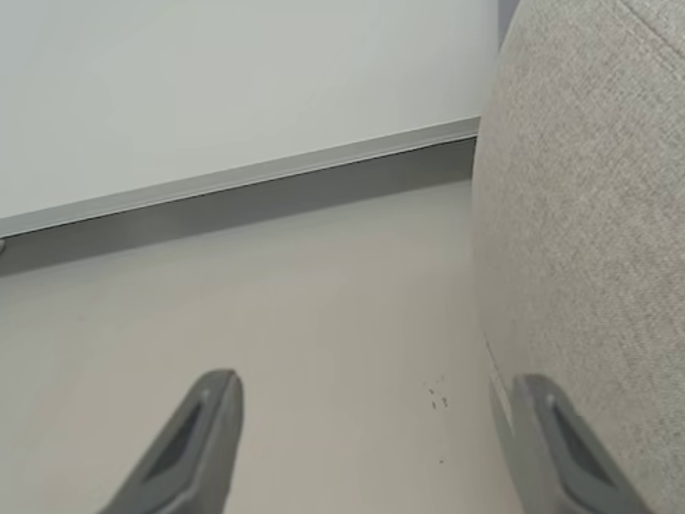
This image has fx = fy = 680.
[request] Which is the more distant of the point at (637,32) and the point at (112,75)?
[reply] Looks like the point at (112,75).
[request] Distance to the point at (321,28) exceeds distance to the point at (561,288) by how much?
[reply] By about 369 millimetres.
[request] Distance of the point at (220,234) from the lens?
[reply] Roughly 761 millimetres.
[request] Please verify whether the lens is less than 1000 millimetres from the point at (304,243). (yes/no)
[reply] Yes
